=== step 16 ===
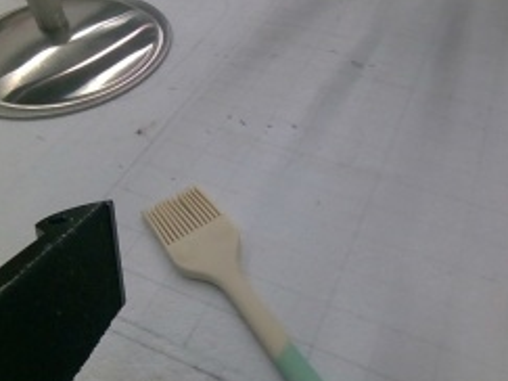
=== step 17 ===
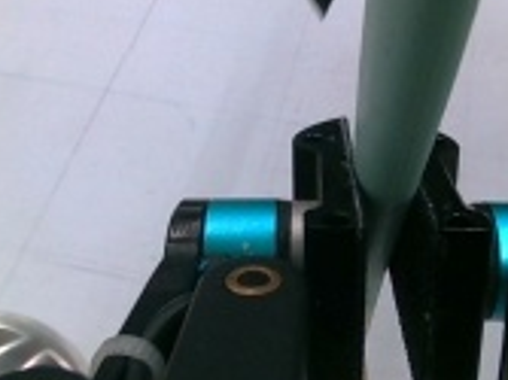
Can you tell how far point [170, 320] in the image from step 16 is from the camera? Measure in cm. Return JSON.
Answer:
{"answer_cm": 19.1}
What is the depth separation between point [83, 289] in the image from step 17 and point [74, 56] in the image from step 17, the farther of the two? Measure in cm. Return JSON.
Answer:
{"answer_cm": 10.6}
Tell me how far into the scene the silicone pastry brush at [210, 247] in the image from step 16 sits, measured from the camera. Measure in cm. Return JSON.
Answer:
{"answer_cm": 20.9}
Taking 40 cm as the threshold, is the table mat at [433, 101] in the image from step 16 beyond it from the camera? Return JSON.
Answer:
{"answer": false}
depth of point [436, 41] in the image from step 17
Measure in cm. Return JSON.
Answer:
{"answer_cm": 6.8}
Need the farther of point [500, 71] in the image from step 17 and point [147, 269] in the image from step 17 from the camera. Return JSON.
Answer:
{"answer": "point [500, 71] in the image from step 17"}
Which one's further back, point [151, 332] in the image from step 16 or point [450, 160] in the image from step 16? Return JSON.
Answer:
{"answer": "point [450, 160] in the image from step 16"}
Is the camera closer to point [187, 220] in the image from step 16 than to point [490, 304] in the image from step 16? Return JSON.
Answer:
{"answer": false}
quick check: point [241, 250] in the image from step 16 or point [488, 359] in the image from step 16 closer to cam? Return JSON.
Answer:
{"answer": "point [488, 359] in the image from step 16"}
